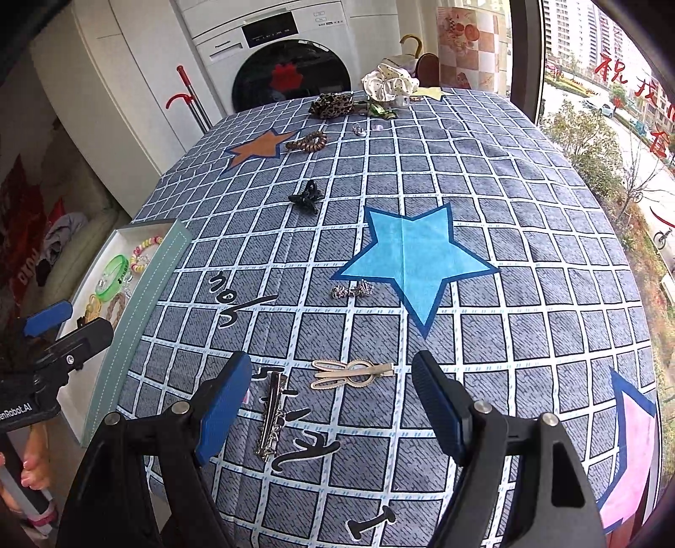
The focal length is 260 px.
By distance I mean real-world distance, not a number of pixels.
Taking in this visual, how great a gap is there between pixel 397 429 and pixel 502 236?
18.4 centimetres

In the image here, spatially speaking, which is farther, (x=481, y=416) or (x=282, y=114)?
(x=282, y=114)

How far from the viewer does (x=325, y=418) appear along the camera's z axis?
0.498 feet

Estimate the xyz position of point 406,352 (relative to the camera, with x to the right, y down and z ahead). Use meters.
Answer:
(0.050, 0.043, 0.164)

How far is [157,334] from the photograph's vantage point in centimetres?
22.0

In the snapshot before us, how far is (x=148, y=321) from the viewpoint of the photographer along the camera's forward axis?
0.765 feet

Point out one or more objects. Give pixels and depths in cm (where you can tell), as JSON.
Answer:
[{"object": "brown coil tie", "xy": [307, 141]}, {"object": "silver clip", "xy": [272, 415], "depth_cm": 15.6}, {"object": "gold rabbit hair clip", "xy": [350, 373], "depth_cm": 16.3}]

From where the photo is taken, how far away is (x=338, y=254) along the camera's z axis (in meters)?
0.220

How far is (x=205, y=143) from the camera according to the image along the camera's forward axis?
1.636 feet

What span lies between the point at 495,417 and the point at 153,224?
0.390 meters

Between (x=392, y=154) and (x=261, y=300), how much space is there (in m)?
0.238

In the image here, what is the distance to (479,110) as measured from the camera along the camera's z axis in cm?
34.2

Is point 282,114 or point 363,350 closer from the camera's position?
point 363,350

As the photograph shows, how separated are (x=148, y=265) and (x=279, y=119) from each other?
405 millimetres

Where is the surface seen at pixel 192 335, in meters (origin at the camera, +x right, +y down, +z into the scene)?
(-0.125, 0.043, 0.210)

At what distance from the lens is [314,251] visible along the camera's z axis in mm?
228

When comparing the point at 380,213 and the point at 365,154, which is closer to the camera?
the point at 380,213

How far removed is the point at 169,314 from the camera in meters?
0.230
